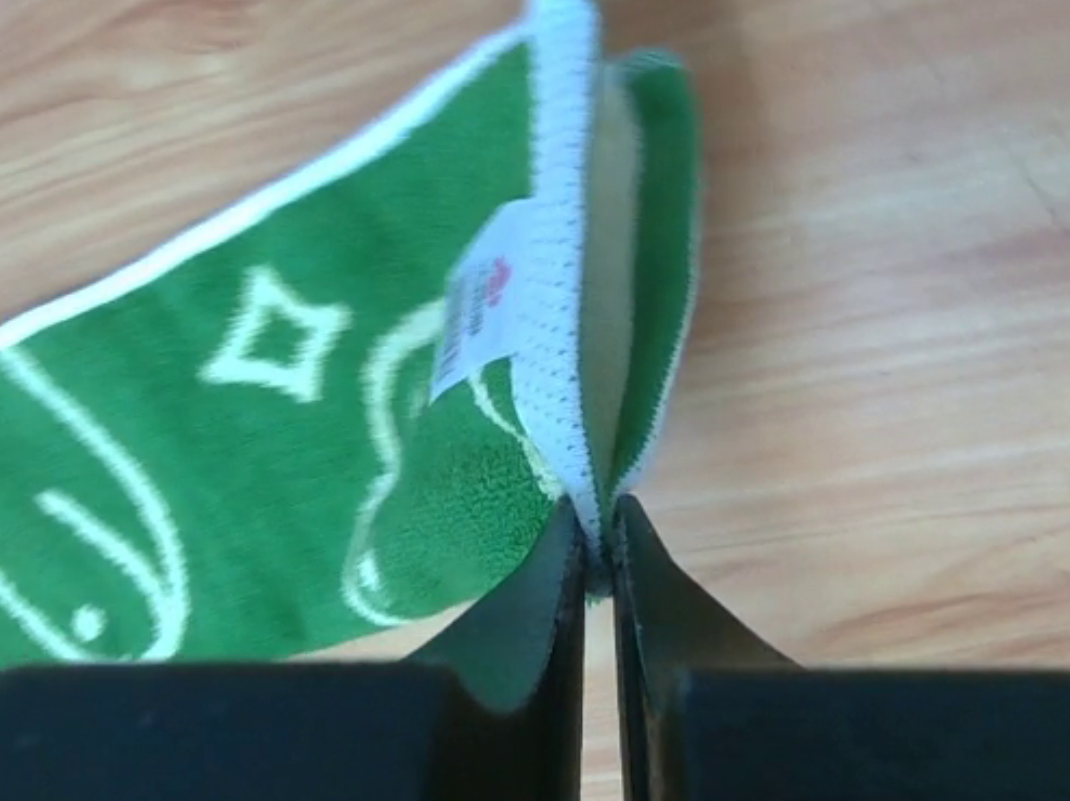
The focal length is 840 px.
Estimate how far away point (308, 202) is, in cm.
21.2
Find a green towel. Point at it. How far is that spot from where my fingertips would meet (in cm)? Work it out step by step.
Where the fingertips would meet: at (601, 526), depth ≈ 14.9 cm
Green towel: at (297, 431), depth ≈ 23.4 cm
Ahead = object depth − fingertip depth = 23.4 − 14.9 = 8.5 cm
Right of the fingertips ≈ -8.5 cm
Down from the fingertips ≈ -1.5 cm
Distance = √(ahead² + right² + down²) = √(8.5² + (-8.5)² + (-1.5)²) = 12.1 cm
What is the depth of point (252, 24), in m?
0.20
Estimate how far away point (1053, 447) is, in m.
0.20
